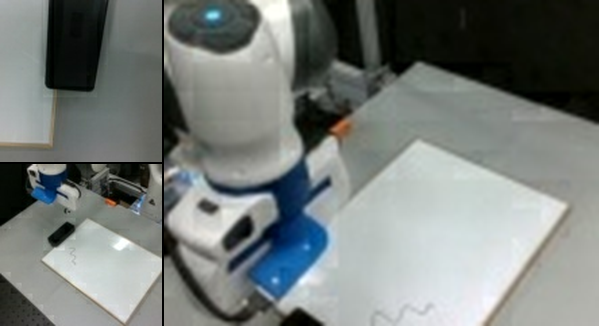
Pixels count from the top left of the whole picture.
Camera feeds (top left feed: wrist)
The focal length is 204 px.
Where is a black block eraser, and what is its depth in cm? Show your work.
Position in the image: (76, 43)
Opposite edges: (47, 43), (100, 46)
Apparent size = √((100 - 47)² + (46 - 43)²) = 53 px
True size ≈ 4.8 cm
Distance = focal length × true size / apparent size = 204 × 4.8 / 53 = 18.5 cm
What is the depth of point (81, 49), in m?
0.189
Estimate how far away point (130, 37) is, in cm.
23.4
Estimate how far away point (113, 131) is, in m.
0.275
